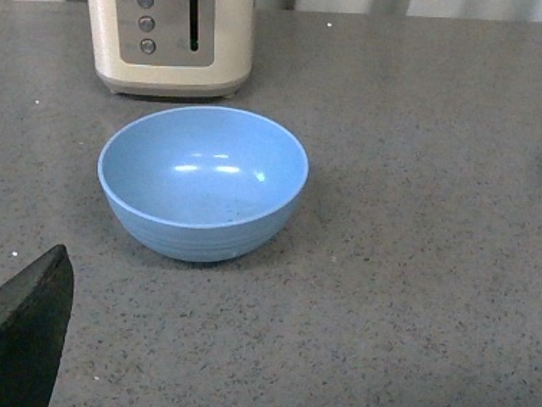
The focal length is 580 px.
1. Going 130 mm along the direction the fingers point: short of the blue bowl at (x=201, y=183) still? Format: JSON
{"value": true}
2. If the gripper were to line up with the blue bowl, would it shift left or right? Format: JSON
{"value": "left"}
